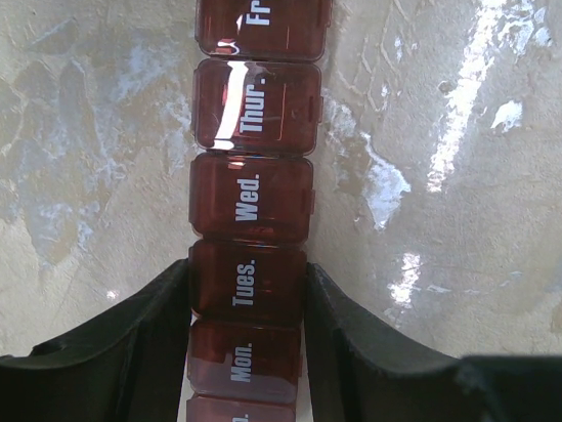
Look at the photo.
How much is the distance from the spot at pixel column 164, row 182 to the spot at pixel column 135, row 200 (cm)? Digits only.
1.4

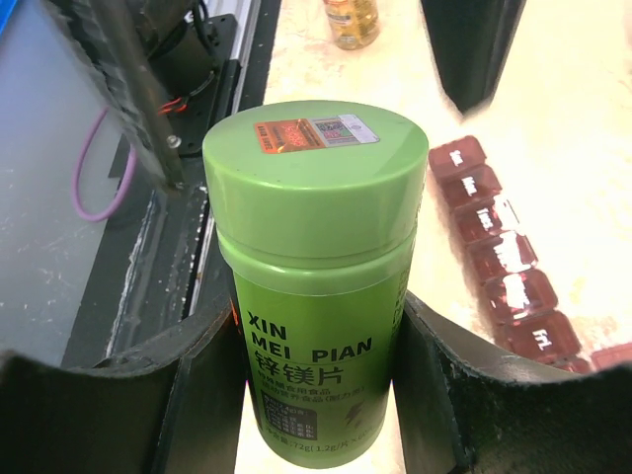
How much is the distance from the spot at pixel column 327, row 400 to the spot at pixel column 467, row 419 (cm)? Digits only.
4.5

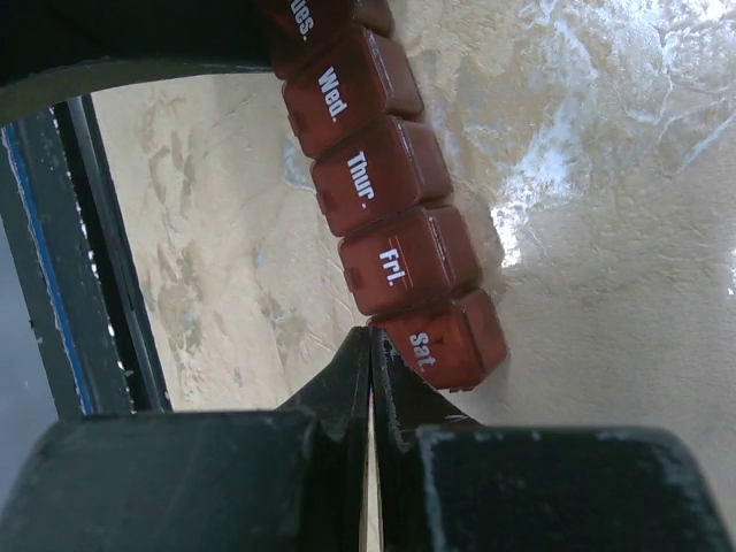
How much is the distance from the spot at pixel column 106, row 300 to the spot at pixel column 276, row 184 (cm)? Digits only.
17.3

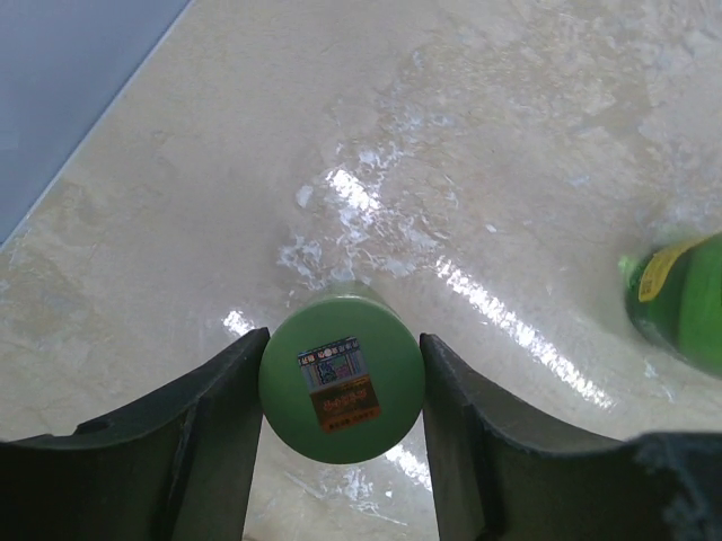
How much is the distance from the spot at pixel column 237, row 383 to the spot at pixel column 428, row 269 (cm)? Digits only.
14.3

